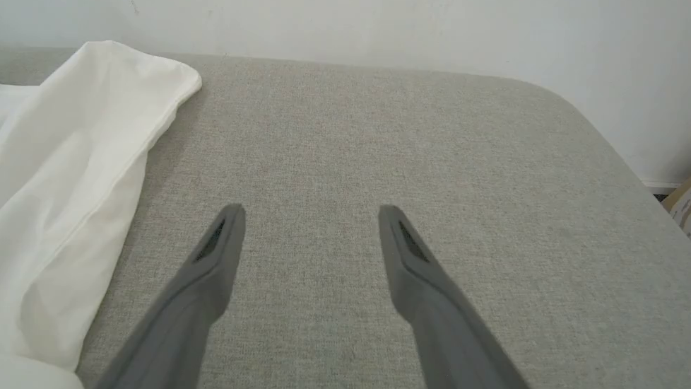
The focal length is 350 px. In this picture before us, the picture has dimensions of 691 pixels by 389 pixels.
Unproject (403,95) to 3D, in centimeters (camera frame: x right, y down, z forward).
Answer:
(5.9, -10.0, 34.9)

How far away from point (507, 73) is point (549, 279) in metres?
0.43

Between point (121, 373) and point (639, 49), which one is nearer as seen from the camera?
point (121, 373)

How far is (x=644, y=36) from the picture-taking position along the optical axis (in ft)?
1.70

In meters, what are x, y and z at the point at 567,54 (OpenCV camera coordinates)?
(0.337, -0.214, 0.535)

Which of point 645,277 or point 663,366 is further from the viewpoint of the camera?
point 645,277

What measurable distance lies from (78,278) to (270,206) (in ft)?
0.35

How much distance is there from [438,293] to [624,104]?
72.4 centimetres

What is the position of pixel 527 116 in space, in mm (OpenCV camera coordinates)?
(183, -79, 359)

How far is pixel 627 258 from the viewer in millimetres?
250

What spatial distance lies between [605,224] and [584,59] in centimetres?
40.0

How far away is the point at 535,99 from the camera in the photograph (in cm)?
39.3

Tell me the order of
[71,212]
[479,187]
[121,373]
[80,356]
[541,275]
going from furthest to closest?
1. [479,187]
2. [541,275]
3. [71,212]
4. [80,356]
5. [121,373]

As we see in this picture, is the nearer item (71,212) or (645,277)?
(71,212)

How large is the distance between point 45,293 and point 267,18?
0.44 meters

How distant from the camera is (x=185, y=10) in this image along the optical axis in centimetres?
45.5

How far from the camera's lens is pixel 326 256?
0.21m

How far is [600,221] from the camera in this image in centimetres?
26.9

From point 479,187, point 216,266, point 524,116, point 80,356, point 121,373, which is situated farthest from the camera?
point 524,116

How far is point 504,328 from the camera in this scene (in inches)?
7.85

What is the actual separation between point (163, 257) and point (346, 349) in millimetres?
110

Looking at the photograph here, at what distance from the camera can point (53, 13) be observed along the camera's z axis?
440 mm

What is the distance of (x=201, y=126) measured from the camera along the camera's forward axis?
10.31 inches
